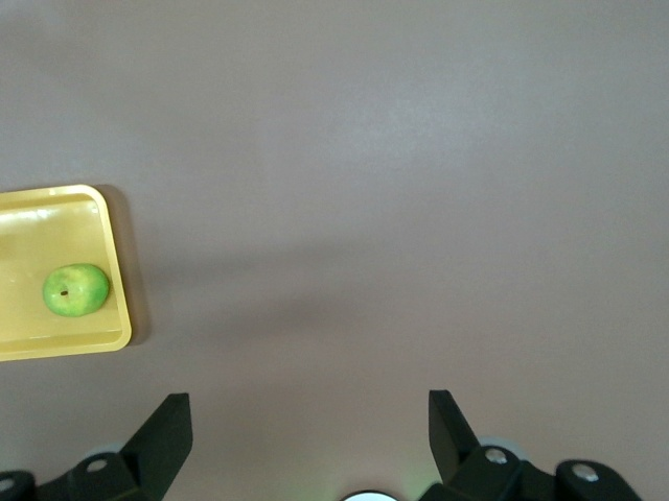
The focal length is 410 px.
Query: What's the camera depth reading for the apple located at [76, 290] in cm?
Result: Around 58.5 cm.
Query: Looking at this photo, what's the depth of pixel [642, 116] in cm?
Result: Around 57.4 cm.
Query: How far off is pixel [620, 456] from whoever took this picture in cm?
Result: Around 66.8 cm.
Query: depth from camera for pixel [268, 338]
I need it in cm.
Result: Around 65.8 cm.
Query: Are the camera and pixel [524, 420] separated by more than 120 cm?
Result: No.
